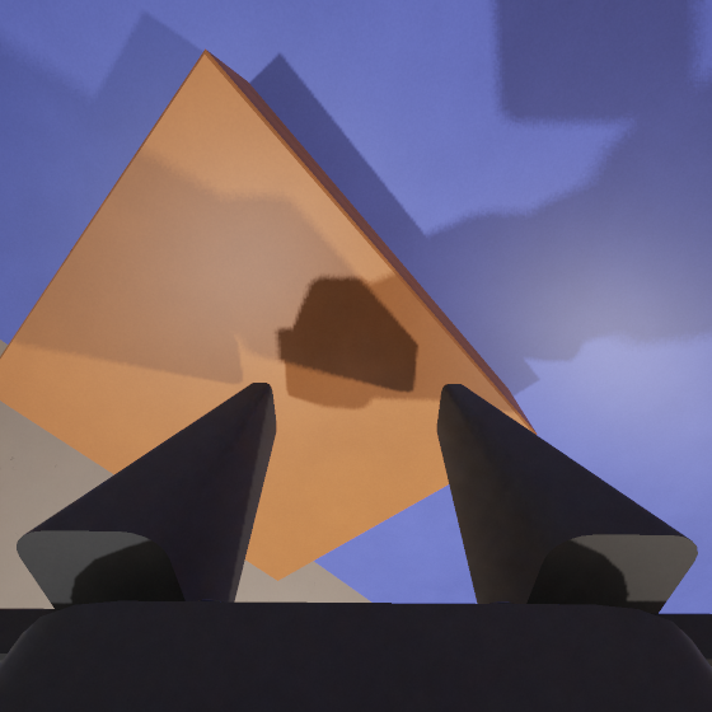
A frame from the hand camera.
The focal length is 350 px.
| tool-frame up/down offset to the box located at (239, 307) | 25 millimetres up |
| L/R offset from the fingertips to the box located at (239, 307) | 35 millimetres left |
| jaw tip to pixel (143, 280) distance | 73 millimetres |
| pixel (607, 23) L/R of the jaws | Right |
| the box located at (239, 307) axial distance ahead of gripper | 16 millimetres |
| sideways alignment to pixel (232, 94) | 29 millimetres left |
| Up or down in image to aim the fingers at pixel (607, 23) | Up |
